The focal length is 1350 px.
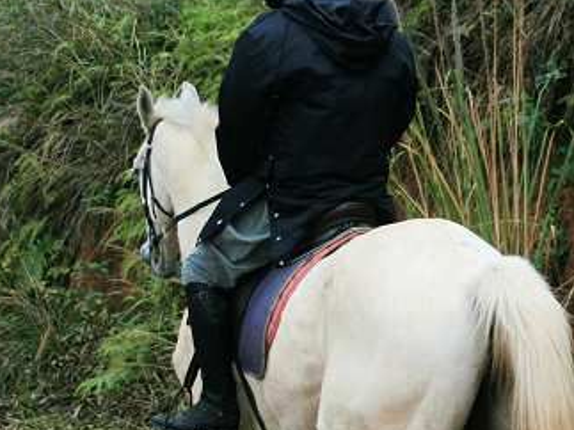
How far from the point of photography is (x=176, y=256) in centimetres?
577

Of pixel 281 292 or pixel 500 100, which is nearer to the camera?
pixel 281 292

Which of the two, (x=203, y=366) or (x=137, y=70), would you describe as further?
(x=137, y=70)

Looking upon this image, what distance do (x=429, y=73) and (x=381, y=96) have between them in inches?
112

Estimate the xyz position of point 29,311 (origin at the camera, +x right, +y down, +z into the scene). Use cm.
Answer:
(-184, 69, 956)

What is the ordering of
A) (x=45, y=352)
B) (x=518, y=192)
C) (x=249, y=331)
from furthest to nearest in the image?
1. (x=45, y=352)
2. (x=518, y=192)
3. (x=249, y=331)

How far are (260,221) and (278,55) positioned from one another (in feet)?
2.02

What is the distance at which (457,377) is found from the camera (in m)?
4.11

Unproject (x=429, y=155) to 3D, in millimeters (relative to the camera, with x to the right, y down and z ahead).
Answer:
(677, -282, 6456)

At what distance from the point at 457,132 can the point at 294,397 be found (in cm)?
232

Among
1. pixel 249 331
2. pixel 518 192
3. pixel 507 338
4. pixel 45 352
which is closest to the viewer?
pixel 507 338

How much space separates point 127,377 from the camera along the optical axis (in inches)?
319

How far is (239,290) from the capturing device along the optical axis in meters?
4.96

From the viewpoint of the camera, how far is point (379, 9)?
483 centimetres

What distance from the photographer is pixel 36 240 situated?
10.1 metres

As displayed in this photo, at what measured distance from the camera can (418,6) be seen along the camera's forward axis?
7625mm

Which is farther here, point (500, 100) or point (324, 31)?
point (500, 100)

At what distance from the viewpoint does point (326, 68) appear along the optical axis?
4.74 m

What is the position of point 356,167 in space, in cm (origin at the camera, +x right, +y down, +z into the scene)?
(25, -17, 487)

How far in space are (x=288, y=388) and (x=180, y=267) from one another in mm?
1236

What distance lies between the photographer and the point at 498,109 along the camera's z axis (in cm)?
653

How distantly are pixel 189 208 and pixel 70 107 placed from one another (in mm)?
5059

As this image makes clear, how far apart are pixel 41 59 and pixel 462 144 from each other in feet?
17.6
